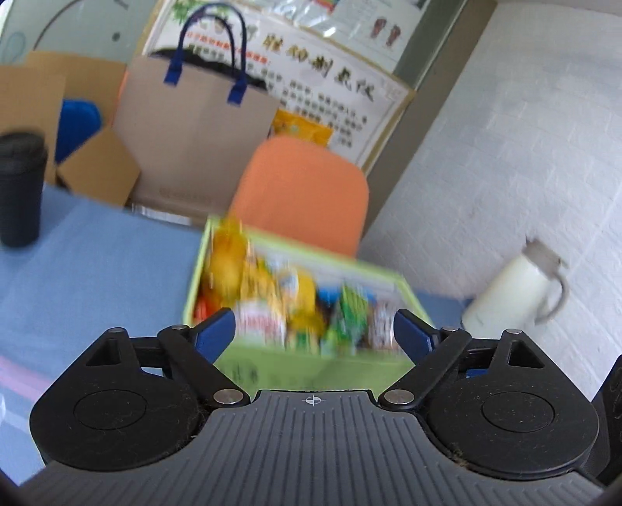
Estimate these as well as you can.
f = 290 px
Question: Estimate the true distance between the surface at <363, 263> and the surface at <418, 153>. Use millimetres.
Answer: ~523 millimetres

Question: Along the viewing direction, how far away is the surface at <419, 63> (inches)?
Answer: Approximately 35.5 inches.

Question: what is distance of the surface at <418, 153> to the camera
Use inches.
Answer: Around 43.2 inches.

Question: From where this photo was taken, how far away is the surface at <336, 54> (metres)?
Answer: Its depth is about 0.838 metres.

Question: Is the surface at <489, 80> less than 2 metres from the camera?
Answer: yes

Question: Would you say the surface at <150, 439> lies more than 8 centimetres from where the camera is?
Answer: no

